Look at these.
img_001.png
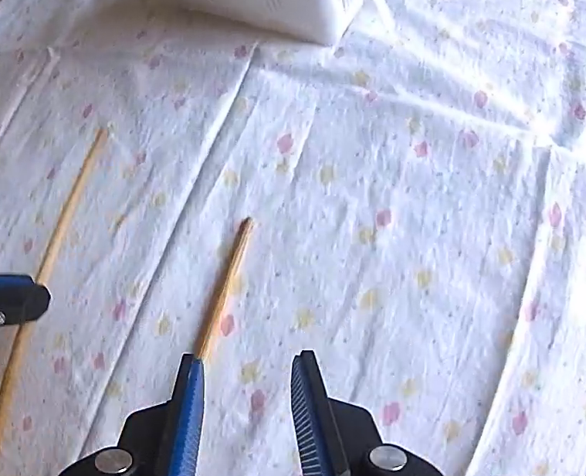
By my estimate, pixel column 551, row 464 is 17 cm from the camera.
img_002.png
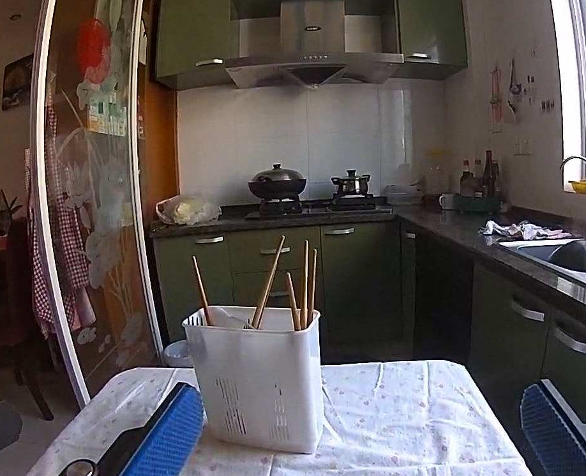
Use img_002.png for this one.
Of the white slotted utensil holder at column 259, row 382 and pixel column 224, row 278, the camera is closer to the white slotted utensil holder at column 259, row 382.
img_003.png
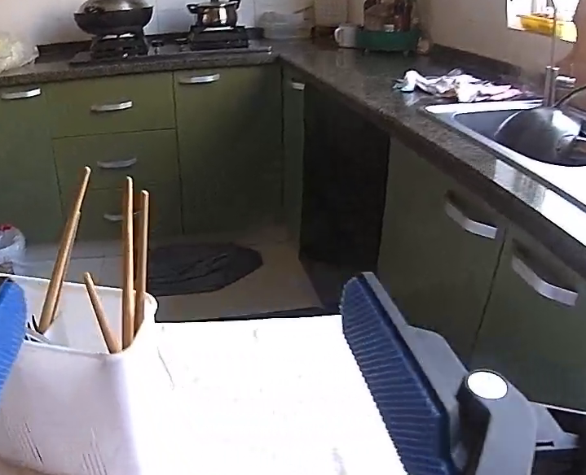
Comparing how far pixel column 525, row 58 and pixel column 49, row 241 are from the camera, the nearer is pixel column 525, row 58.
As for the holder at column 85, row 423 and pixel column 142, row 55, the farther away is pixel column 142, row 55.
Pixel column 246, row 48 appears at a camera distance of 185 cm.
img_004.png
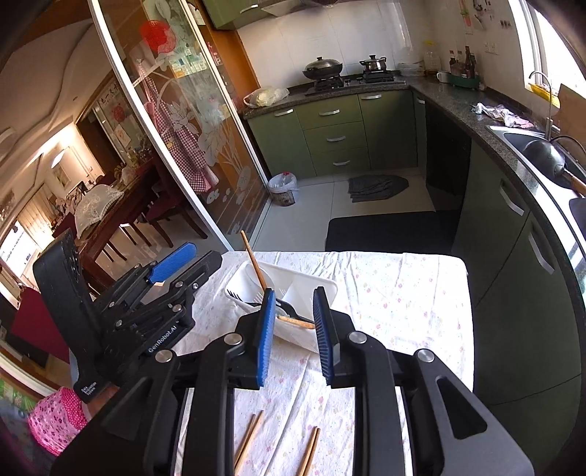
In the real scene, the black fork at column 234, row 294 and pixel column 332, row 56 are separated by 212 cm, point to point.
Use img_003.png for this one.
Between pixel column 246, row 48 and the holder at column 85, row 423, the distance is 179 cm.
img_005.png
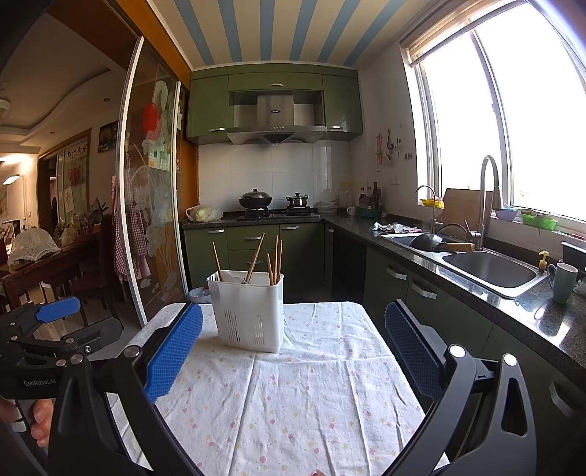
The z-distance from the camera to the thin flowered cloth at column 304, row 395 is 31 cm.
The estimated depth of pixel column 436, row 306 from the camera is 57 cm.
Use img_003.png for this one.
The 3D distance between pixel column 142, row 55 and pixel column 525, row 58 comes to 134 cm.
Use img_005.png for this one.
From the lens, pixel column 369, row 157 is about 206 cm away.
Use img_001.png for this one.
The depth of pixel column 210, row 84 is 28 cm.
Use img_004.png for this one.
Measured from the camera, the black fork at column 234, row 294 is 28 cm away.
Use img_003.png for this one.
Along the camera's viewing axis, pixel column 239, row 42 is 188 cm out.
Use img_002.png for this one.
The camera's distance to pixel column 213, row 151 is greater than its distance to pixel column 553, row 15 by 125 cm.
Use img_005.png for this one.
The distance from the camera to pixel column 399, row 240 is 108 cm.
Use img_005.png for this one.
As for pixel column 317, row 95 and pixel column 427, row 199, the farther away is pixel column 317, row 95.
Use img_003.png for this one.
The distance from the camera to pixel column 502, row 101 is 106 cm.
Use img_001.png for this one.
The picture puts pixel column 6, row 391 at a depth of 23 cm.
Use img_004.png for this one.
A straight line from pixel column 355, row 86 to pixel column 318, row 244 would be 118 cm long.
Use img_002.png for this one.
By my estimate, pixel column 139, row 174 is 186 cm from the camera.
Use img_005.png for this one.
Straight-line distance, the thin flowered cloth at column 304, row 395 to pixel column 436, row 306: 50 cm.
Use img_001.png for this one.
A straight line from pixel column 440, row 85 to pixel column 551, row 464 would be 20 cm long.
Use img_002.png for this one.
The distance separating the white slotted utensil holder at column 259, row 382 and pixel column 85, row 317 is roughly 119 cm.
